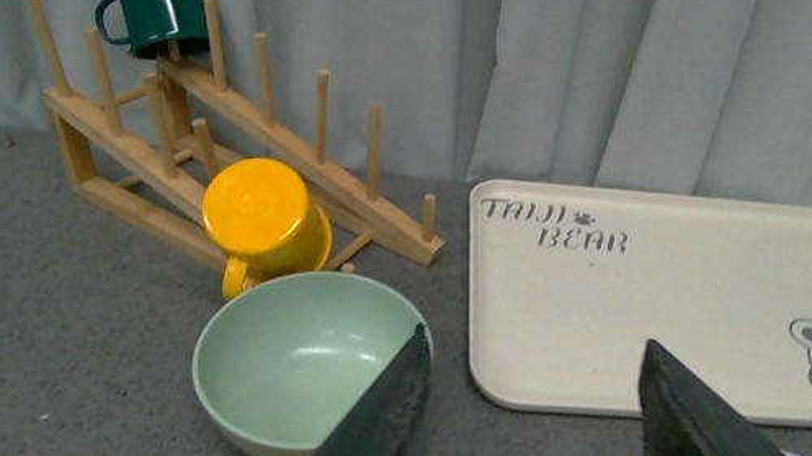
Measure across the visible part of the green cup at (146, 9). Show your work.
True span ≈ 9.6 cm
Edge pixels: (95, 15), (202, 3)
Apparent span = √((202 - 95)² + (15 - 3)²) = 108 px
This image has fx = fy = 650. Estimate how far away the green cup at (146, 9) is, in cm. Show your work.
Distance from the camera = focal length × true span / apparent span = 650 × 9.6 / 108 = 57.8 cm
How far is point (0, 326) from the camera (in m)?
0.443
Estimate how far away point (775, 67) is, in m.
0.577
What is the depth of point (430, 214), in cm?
52.1
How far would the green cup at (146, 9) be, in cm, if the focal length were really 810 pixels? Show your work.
Distance from the camera = focal length × true span / apparent span = 810 × 9.6 / 108 = 72.0 cm
